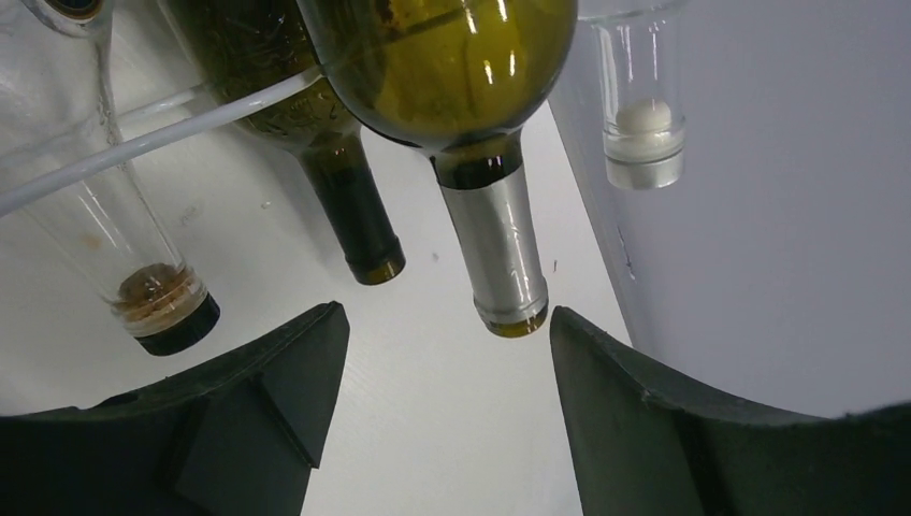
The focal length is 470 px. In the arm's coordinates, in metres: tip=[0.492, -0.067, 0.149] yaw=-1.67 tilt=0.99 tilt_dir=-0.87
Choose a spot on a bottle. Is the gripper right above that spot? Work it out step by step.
Bottle: at (245, 40)
Going straight down, the gripper lands at: (260, 249)
Offset right in the picture ≈ -0.026 m
Offset up in the picture ≈ 0.089 m
Picture right, in the arm's axes = (cos(yaw), sin(yaw)) = (cos(-1.67), sin(-1.67)) = (-0.099, -0.995)
Picture up, in the arm's axes = (-sin(yaw), cos(yaw)) = (0.995, -0.099)
Move = offset right * picture right + offset up * picture up = -0.026 * (-0.099, -0.995) + 0.089 * (0.995, -0.099) = (0.091, 0.017) m
New position = tip + move = (0.492, -0.067) + (0.091, 0.017) = (0.583, -0.050) m
Length of the move = sqrt(0.091^2 + 0.017^2) = 0.093 m
Lined up (within 0.02 m)? 0.093 >= 0.02, so no
